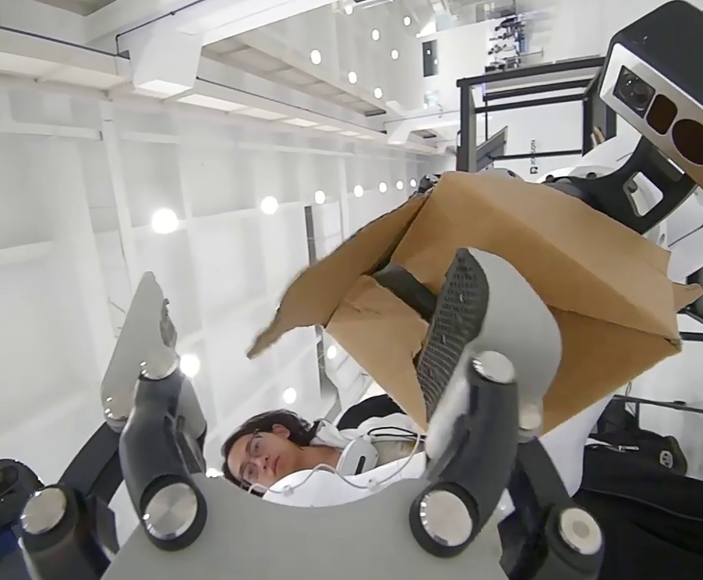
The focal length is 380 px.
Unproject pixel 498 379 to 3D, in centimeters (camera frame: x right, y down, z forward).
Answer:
(3.1, 2.0, 8.6)

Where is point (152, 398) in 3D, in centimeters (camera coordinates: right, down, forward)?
(-4.6, 2.5, 8.4)

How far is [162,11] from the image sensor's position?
3217 millimetres

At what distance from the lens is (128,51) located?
3316 millimetres

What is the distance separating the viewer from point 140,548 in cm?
5.6

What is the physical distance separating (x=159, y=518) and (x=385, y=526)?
0.116ft

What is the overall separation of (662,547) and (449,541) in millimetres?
955

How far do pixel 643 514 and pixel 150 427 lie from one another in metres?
1.023

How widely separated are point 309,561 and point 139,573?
2.4cm

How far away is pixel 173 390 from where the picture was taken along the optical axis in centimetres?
8.8

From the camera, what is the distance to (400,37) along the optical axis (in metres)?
5.634

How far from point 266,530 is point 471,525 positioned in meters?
0.032

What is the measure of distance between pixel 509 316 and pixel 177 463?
0.263 ft

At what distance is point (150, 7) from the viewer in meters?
3.168

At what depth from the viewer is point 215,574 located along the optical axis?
55 millimetres

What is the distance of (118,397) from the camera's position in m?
0.084

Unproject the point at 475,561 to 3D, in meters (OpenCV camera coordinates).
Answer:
(0.019, 0.042, 0.061)

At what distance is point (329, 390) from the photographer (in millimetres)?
5843
